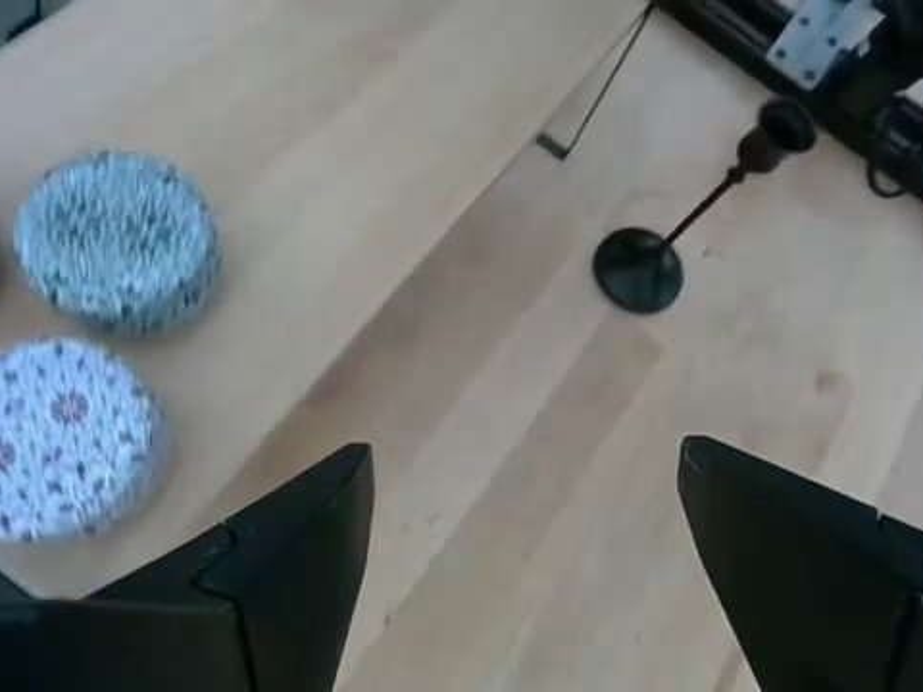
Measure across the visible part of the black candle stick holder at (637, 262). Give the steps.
Real size ≈ 17.5 cm
Edge pixels: (610, 298), (803, 105)
Size in the image = √((803 - 610)² + (298 - 105)²) = 273 px
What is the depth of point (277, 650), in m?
0.07
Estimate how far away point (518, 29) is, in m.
0.32
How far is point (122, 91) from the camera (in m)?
0.26
